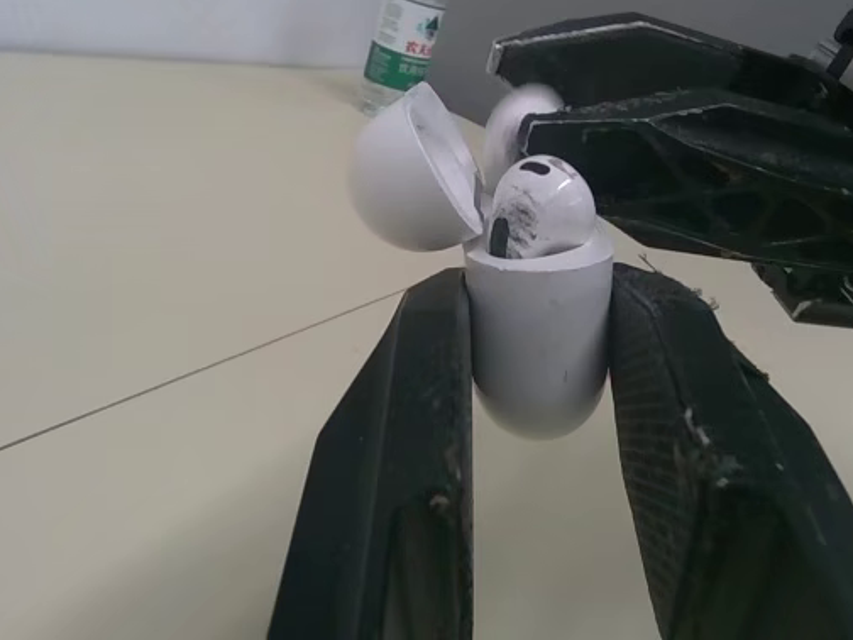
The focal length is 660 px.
> Find the depth of the earbud at pixel (x=544, y=204).
about 0.084 meters
> Looking at the picture, what's the actual width of the earbud at pixel (x=544, y=204)?
about 0.013 meters
